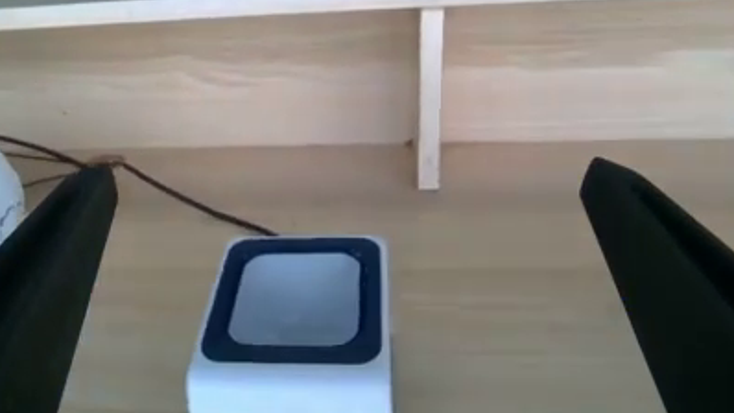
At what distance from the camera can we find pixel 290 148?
0.57 metres

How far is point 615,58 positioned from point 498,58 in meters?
0.09

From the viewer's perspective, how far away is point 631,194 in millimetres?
117

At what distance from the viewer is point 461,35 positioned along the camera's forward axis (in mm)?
510

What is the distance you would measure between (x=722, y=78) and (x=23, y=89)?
64.0 cm

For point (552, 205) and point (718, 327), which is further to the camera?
point (552, 205)

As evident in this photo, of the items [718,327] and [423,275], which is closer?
[718,327]

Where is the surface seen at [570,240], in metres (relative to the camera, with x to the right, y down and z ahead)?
(0.134, 0.023, 0.411)

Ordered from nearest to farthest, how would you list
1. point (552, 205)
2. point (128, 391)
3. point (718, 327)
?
point (718, 327)
point (128, 391)
point (552, 205)

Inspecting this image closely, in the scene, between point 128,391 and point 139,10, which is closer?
point 128,391

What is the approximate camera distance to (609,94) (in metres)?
0.53

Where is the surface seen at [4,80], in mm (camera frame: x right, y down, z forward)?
(-363, -127, 568)

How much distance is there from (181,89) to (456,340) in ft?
1.20

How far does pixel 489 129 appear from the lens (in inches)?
21.78

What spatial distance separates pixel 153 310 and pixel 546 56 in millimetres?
372

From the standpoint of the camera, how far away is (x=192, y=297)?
0.37m

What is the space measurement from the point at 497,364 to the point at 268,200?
0.23 meters

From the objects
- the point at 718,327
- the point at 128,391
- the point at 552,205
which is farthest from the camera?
the point at 552,205

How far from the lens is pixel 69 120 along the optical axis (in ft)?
1.93

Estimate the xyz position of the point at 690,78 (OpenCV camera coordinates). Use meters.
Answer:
(0.267, -0.107, 0.524)

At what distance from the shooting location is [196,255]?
0.41m

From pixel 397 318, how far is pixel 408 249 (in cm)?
6.6

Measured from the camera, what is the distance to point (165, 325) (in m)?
0.35
